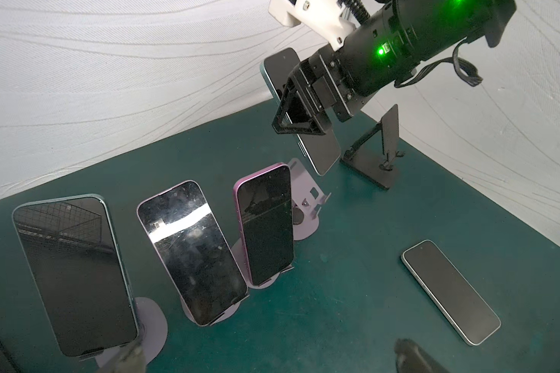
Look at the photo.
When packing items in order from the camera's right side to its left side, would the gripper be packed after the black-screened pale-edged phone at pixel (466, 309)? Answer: yes
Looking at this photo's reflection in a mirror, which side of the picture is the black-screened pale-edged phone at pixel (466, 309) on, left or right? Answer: left
